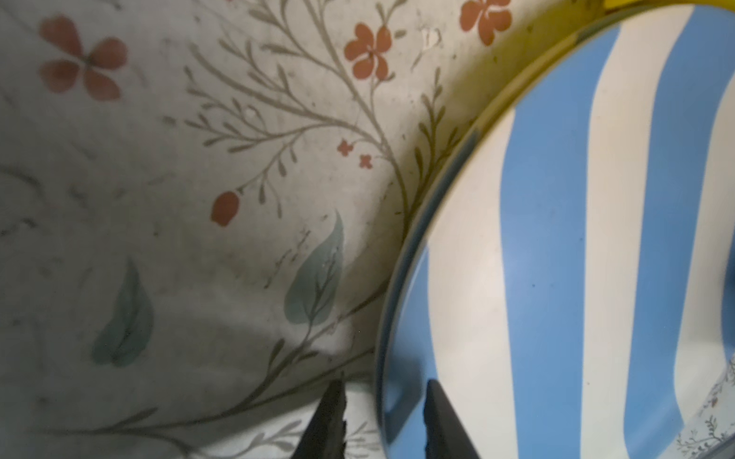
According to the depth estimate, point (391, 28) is 7.7 centimeters from the camera.
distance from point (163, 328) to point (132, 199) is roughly 3.1 centimeters
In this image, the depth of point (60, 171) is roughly 6.6 centimeters.
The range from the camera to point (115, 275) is 7.5 centimeters.
